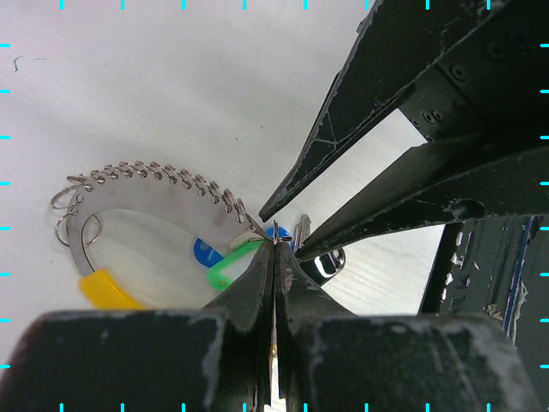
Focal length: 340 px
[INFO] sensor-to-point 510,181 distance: 3.3 in.
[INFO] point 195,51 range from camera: 9.0 in.
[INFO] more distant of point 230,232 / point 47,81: Point 47,81.
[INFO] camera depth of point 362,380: 1.2 in.
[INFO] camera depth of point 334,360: 1.2 in.
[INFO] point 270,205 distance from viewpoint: 5.6 in.
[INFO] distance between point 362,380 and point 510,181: 3.0 in.
